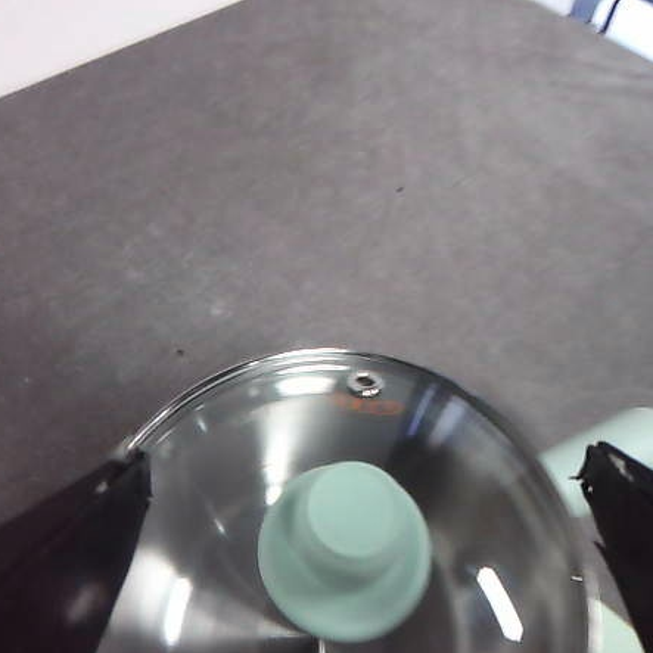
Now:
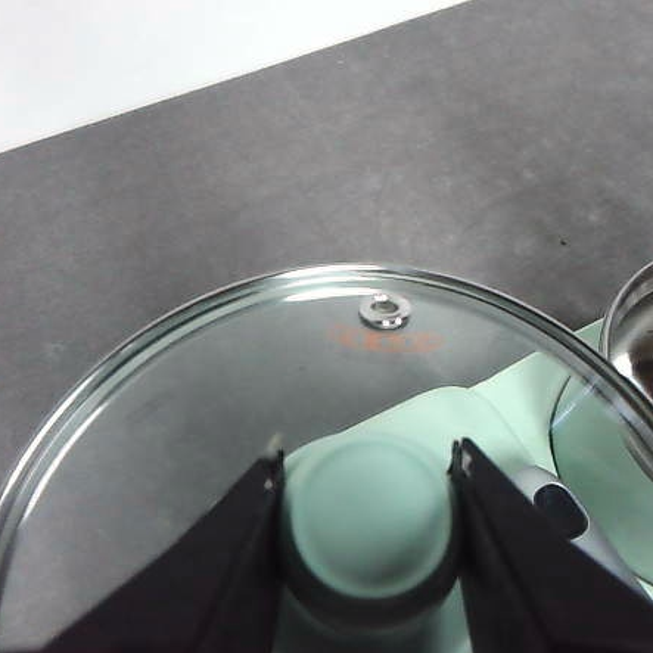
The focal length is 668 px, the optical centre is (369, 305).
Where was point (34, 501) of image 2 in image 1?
moved
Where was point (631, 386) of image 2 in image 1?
moved
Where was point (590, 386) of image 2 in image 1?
moved
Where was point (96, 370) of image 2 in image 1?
moved
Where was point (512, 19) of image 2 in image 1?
[109, 91]
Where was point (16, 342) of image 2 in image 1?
out of view
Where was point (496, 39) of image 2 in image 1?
[89, 116]
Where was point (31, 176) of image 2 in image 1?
out of view
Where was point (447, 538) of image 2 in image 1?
moved
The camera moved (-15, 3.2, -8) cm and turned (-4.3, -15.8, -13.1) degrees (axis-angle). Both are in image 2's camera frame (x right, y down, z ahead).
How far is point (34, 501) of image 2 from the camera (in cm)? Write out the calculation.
Same point in image 1: it moved, so can't triangulate
Depth ≈ 14.1 cm
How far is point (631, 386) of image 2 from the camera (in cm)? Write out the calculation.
Same point in image 1: it moved, so can't triangulate
Depth ≈ 16.2 cm
